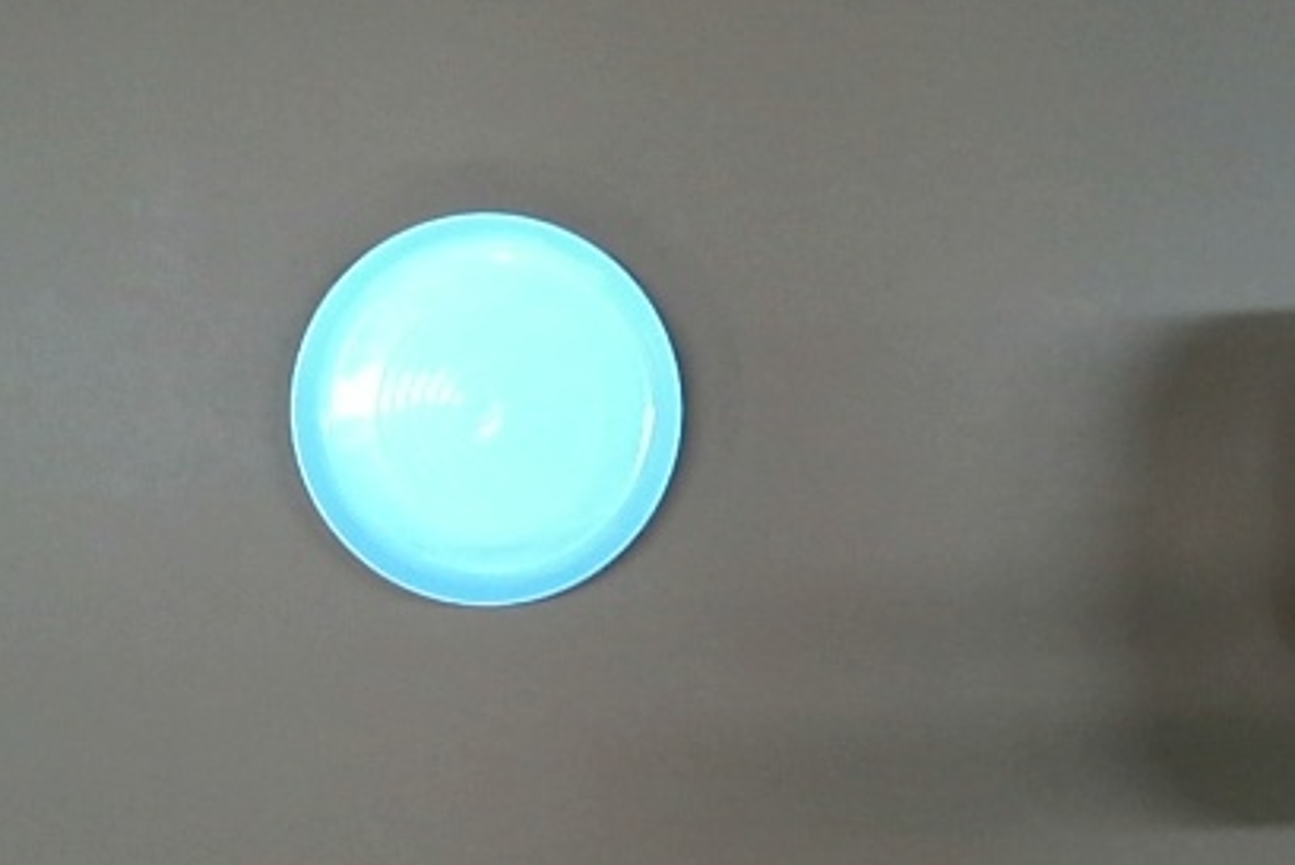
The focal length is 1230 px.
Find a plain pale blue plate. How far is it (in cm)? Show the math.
Pixel: (486, 413)
Edge pixels: (346, 270), (626, 550)
Apparent size = sqrt((626 - 346)^2 + (550 - 270)^2) = 396 px
True size: about 18.8 cm
Depth = focal length * true size / apparent size = 1230 * 18.8 / 396 = 58.4 cm
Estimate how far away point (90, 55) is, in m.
0.592
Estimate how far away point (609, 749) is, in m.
0.609
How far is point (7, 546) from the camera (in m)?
0.600
